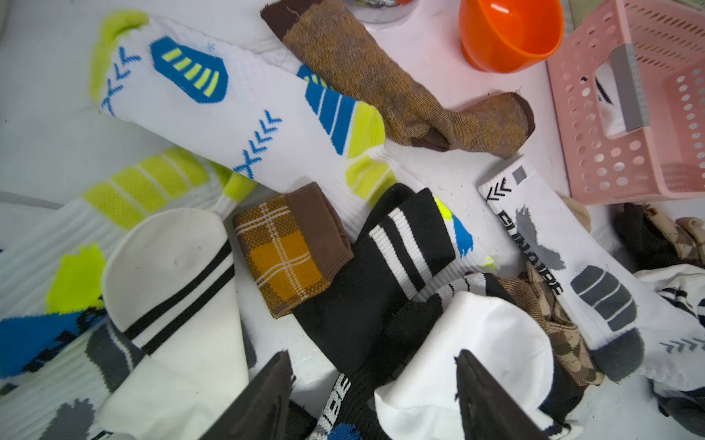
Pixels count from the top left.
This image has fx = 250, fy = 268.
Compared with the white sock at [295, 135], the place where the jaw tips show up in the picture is lower.
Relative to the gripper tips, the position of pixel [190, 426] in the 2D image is lower.
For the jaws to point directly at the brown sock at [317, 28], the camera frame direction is up.
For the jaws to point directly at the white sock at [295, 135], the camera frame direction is up.
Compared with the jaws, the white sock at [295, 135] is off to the left.
